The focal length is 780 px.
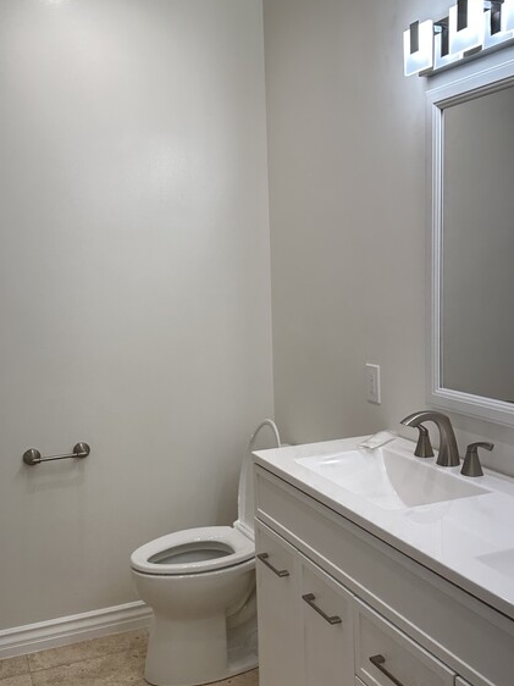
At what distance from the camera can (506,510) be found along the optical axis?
1627 mm

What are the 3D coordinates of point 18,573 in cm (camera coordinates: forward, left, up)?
(289, 89, -86)

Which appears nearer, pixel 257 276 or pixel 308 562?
pixel 308 562

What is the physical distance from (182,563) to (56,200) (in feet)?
4.53

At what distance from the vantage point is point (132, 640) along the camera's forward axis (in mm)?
2980

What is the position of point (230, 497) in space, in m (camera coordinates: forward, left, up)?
(3.20, 0.11, -0.64)

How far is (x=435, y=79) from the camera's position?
6.79 feet

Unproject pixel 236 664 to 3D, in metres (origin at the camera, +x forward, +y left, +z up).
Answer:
(2.70, 0.07, -1.13)

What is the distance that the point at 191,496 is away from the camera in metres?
3.13

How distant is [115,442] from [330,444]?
106 cm

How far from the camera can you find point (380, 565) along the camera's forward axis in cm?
157

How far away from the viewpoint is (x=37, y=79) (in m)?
2.80

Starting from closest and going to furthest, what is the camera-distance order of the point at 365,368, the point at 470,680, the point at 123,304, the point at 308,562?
the point at 470,680, the point at 308,562, the point at 365,368, the point at 123,304

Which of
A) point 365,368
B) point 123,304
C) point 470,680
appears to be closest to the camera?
point 470,680

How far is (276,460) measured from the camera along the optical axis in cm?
208

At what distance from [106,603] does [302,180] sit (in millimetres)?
1791

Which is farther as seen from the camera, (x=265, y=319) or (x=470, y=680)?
(x=265, y=319)

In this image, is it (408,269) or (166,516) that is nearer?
(408,269)

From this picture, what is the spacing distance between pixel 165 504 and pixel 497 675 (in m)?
2.01

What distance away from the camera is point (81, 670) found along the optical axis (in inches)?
109

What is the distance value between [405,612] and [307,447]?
2.52 feet

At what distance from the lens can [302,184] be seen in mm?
2835

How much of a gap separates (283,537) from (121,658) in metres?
1.17
